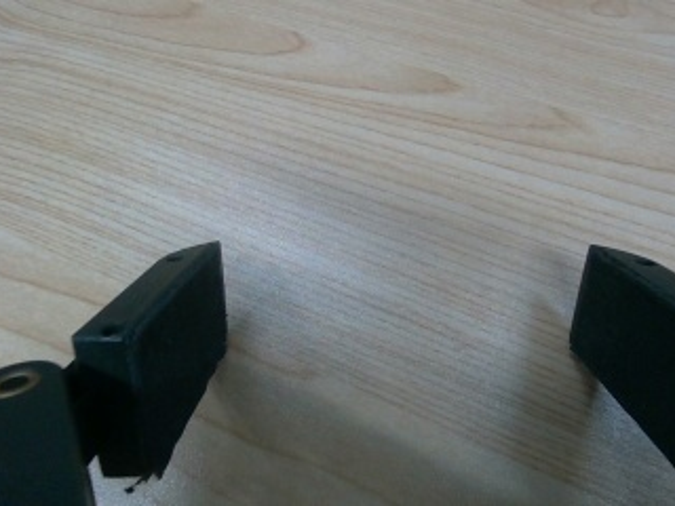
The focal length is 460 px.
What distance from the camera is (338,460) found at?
0.09 metres

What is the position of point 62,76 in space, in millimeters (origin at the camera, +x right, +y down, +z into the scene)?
(-85, -54, 144)

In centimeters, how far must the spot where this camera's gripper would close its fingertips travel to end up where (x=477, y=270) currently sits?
2.1

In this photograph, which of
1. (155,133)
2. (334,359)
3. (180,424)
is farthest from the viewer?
(155,133)

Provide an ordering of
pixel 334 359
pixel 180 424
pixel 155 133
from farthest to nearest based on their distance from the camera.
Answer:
pixel 155 133
pixel 334 359
pixel 180 424

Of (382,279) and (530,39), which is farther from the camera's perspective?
(530,39)

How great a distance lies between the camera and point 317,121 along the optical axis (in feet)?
0.43

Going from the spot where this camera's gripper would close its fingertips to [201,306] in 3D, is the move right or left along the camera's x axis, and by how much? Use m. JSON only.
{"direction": "left", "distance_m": 0.036}

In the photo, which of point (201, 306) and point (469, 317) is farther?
point (469, 317)

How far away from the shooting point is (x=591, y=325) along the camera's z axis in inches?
3.30

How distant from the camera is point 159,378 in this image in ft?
0.21

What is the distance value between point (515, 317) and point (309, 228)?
5.3 centimetres

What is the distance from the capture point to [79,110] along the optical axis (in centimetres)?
13.7

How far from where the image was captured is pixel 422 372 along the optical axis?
0.319 feet

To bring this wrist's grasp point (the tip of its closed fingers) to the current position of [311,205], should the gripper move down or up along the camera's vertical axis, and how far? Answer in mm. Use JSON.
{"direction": "up", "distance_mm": 19}

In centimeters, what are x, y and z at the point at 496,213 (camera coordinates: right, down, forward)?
(4.1, -1.0, 11.5)

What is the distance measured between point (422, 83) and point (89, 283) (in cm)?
10.6

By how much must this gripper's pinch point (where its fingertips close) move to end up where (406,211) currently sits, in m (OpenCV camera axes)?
(0.005, -0.017, 0.004)

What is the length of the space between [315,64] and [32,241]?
0.09 metres

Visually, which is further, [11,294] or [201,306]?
[11,294]

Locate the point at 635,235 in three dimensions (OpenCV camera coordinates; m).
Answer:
(0.074, -0.004, 0.111)

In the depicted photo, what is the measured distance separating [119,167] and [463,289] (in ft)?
0.32

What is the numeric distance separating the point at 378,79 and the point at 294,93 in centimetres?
2.6

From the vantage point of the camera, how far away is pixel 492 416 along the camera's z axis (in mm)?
93

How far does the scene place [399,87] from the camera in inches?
5.39

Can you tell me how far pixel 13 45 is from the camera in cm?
15.1
